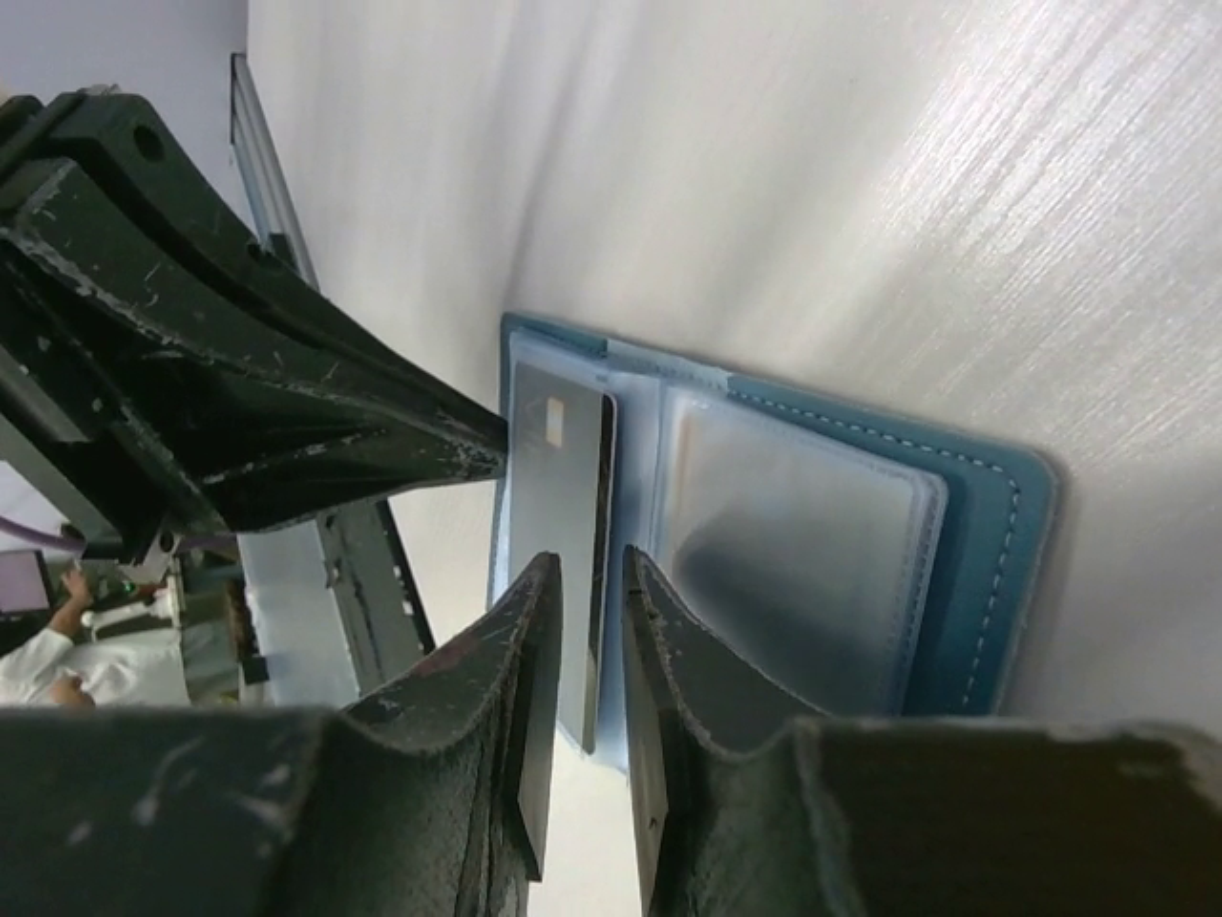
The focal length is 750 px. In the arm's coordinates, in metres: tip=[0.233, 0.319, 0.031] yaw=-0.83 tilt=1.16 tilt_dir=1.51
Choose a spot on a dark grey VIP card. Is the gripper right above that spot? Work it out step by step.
Dark grey VIP card: pixel (562, 421)
Where the gripper would land: (669, 552)
Offset right in the image ≈ -0.032 m
Offset up in the image ≈ 0.025 m
Image right, in the arm's axes = (cos(yaw), sin(yaw)) = (cos(-0.83), sin(-0.83)) = (0.675, -0.738)
Image up, in the arm's axes = (-sin(yaw), cos(yaw)) = (0.738, 0.675)
Move = offset right × image right + offset up × image up = -0.032 × (0.675, -0.738) + 0.025 × (0.738, 0.675) = (-0.003, 0.040) m
New position = tip + move = (0.233, 0.319) + (-0.003, 0.040) = (0.230, 0.359) m
Length of the move = √((-0.003)² + 0.040²) = 0.040 m
Lined up (within 0.02 m)? 0.040 ≥ 0.02, so no
